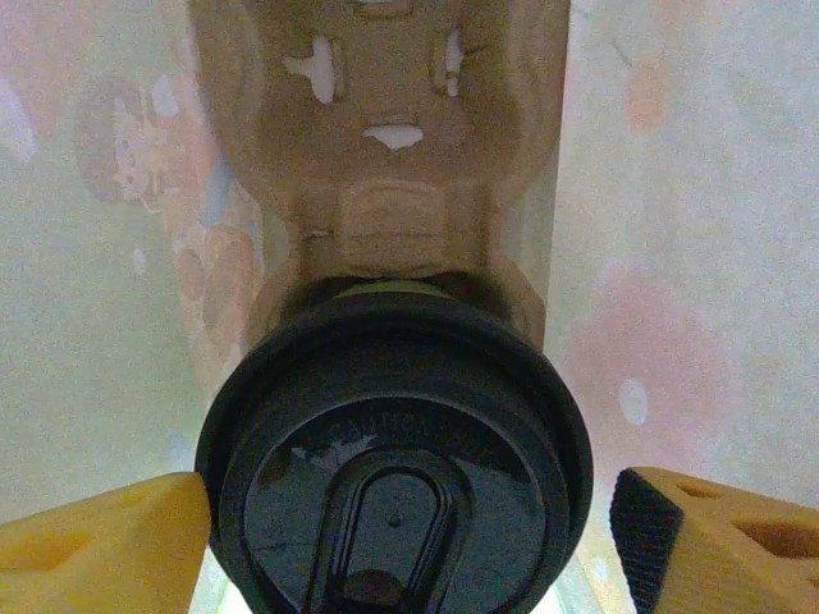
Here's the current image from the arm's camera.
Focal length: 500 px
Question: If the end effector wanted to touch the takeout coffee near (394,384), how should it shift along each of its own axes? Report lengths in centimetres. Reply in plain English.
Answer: The hand-frame displacement from the fingertips to the takeout coffee near (394,384) is 0.3 centimeters left, 2.3 centimeters up and 0.3 centimeters forward.

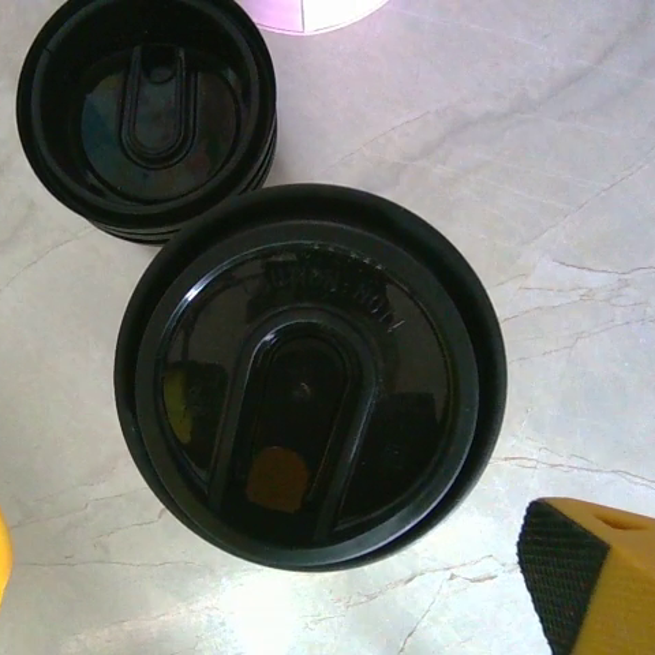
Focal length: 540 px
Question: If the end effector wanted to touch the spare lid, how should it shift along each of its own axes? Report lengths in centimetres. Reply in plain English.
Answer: The hand-frame displacement from the fingertips to the spare lid is 4.3 centimeters left, 5.8 centimeters up and 14.6 centimeters forward.

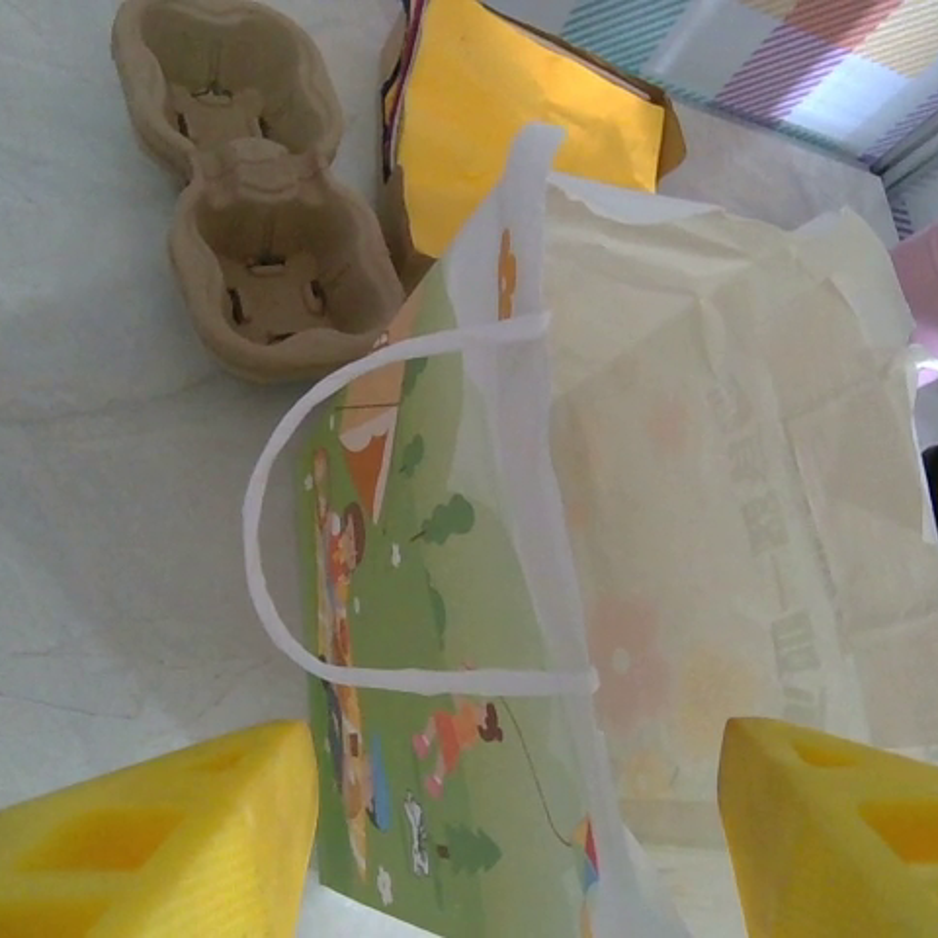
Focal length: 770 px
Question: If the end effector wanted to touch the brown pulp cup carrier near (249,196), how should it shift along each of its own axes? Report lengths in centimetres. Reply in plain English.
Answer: The hand-frame displacement from the fingertips to the brown pulp cup carrier near (249,196) is 12.9 centimeters left, 2.9 centimeters up and 32.9 centimeters forward.

